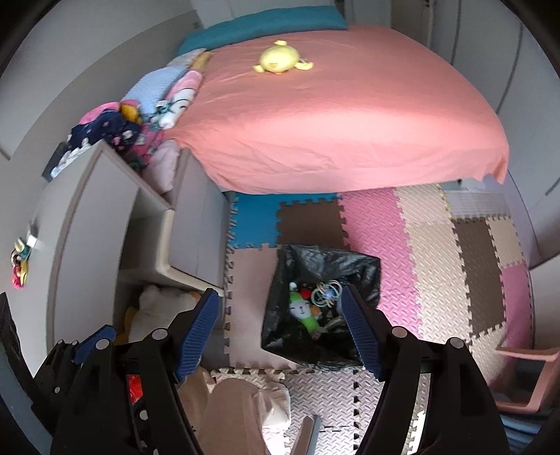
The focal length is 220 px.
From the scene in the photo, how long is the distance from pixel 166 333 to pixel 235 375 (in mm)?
861

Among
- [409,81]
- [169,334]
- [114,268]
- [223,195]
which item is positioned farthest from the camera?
[223,195]

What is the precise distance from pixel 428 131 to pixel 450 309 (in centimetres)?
73.5

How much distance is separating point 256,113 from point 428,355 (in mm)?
777

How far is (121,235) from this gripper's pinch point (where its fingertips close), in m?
0.460

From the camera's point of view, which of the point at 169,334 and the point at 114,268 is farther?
the point at 114,268

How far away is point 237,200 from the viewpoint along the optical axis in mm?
1098

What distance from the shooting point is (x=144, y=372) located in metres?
0.051

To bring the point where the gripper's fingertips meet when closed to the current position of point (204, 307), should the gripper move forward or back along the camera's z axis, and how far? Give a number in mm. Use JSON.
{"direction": "back", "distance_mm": 34}

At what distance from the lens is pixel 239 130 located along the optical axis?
680 millimetres

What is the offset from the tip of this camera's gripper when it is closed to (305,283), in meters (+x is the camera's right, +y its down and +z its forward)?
(0.094, 0.137, 0.635)

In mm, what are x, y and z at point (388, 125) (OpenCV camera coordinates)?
(385, -388, 618)

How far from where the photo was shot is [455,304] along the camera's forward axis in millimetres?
671

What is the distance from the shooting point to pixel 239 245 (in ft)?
3.255

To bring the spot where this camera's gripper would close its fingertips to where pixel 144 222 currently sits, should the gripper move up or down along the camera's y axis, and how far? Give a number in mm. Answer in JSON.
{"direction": "up", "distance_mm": 81}

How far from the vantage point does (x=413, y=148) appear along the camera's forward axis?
67.9 centimetres

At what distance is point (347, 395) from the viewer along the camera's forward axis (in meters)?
0.633

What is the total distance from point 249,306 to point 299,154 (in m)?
0.637

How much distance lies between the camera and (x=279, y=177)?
862 mm

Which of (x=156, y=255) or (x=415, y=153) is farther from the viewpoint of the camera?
(x=415, y=153)

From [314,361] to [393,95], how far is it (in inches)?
37.36

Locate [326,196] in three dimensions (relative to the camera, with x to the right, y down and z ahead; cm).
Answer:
(22.5, -18.5, 99.5)

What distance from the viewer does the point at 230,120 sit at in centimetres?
67.6

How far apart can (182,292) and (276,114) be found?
0.741 m

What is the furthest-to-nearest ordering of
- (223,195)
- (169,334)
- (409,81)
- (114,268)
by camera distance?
1. (223,195)
2. (409,81)
3. (114,268)
4. (169,334)

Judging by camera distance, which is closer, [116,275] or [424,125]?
[116,275]

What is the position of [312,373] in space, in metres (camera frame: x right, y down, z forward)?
(0.127, 0.531, 0.704)
